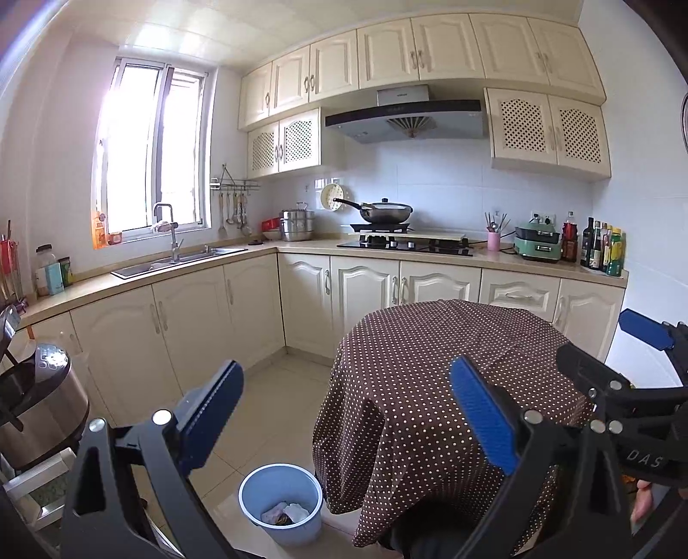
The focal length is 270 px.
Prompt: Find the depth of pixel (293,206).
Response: approximately 2198mm

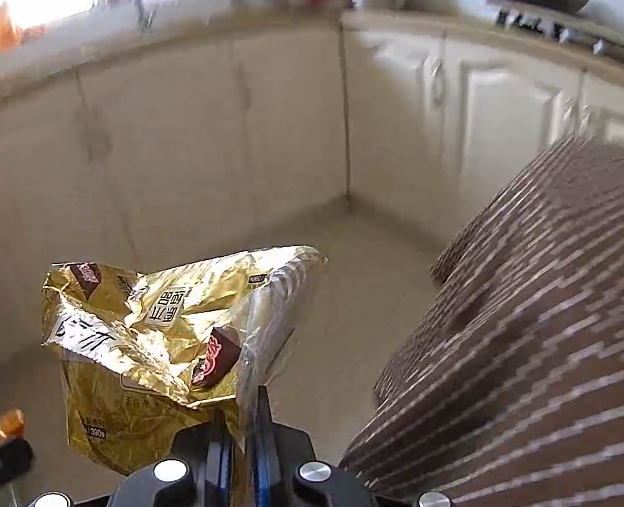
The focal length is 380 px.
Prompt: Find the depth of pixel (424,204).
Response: approximately 1267mm

